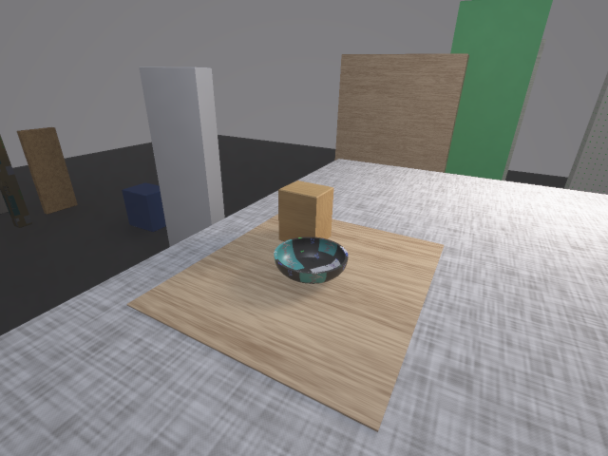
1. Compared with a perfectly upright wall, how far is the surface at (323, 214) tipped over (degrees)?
0 deg
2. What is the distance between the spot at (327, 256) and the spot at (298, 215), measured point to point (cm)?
7.3 centimetres
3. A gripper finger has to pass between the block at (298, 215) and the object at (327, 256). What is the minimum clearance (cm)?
0.9 centimetres
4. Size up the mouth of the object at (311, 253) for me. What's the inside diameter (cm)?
8.9 centimetres
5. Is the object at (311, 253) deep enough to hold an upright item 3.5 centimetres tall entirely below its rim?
No
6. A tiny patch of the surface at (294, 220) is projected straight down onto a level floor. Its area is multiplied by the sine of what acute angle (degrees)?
0 deg
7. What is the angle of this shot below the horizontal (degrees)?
25 deg
